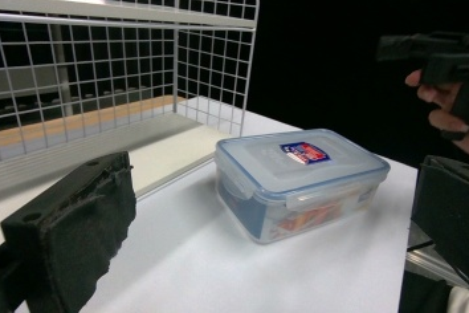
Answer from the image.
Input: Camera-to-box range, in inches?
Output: 11.3
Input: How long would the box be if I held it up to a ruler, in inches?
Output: 7.8
